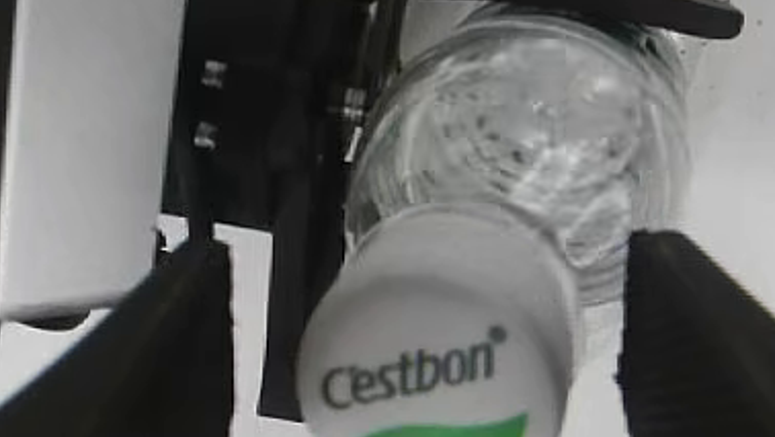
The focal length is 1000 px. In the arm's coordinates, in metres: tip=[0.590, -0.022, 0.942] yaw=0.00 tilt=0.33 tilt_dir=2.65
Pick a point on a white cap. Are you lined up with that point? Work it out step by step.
White cap: pixel (437, 364)
Spot straight below the gripper: (429, 310)
Error right in the picture ≈ 0.004 m
Error up in the picture ≈ -0.002 m
Picture right, in the arm's axes = (cos(yaw), sin(yaw)) = (cos(0.00), sin(0.00)) = (1.000, 0.000)
Picture up, in the arm's axes = (-sin(yaw), cos(yaw)) = (0.000, 1.000)
Move = error right × picture right + error up × picture up = 0.004 × (1.000, 0.000) + (-0.002) × (0.000, 1.000) = (0.004, -0.002) m
Target = tip + move = (0.590, -0.022) + (0.004, -0.002) = (0.594, -0.024) m
Length of the move = √(0.004² + (-0.002)²) = 0.004 m
Lined up (within 0.02 m)? 0.004 < 0.02, so yes
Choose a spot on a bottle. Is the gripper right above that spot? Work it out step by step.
Bottle: pixel (527, 128)
Spot straight below the gripper: (429, 310)
Error right in the picture ≈ 0.002 m
Error up in the picture ≈ 0.007 m
Picture right, in the arm's axes = (cos(yaw), sin(yaw)) = (cos(0.00), sin(0.00)) = (1.000, 0.000)
Picture up, in the arm's axes = (-sin(yaw), cos(yaw)) = (0.000, 1.000)
Move = error right × picture right + error up × picture up = 0.002 × (1.000, 0.000) + 0.007 × (0.000, 1.000) = (0.002, 0.007) m
Target = tip + move = (0.590, -0.022) + (0.002, 0.007) = (0.592, -0.015) m
Length of the move = √(0.002² + 0.007²) = 0.007 m
Lined up (within 0.02 m)? 0.007 < 0.02, so yes
